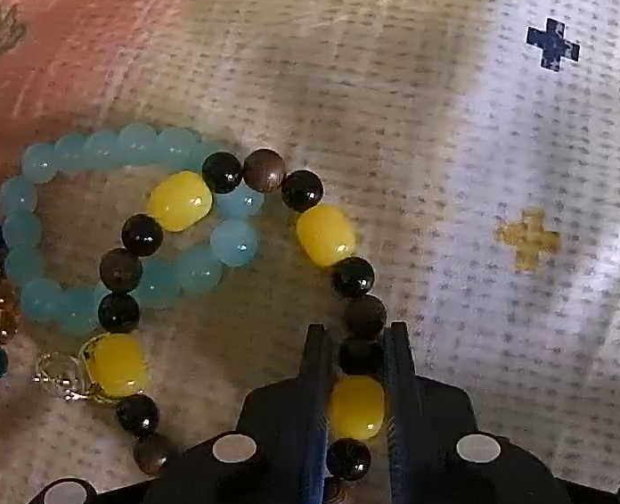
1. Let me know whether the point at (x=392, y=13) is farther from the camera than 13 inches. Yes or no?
no
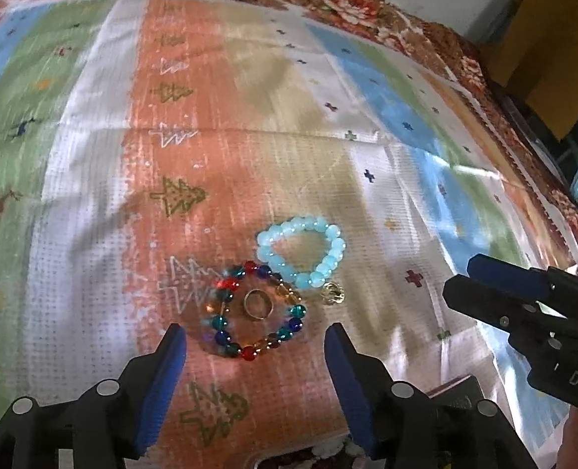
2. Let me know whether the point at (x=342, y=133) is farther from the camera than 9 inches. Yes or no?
yes
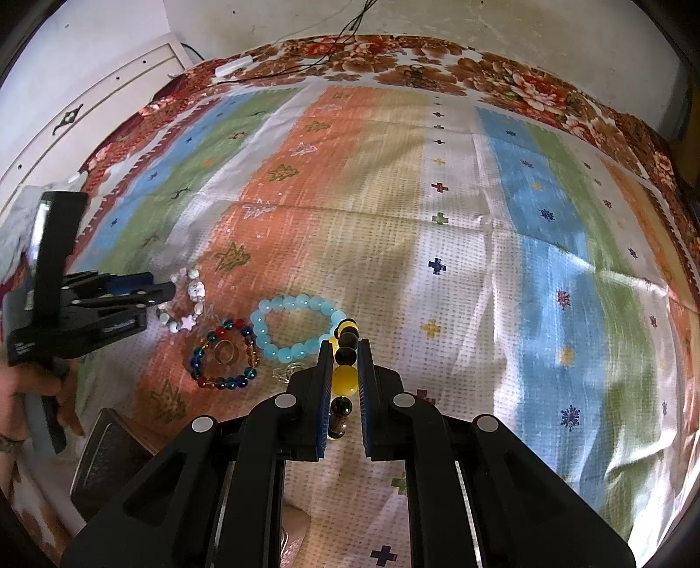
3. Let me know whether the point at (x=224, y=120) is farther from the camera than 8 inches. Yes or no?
yes
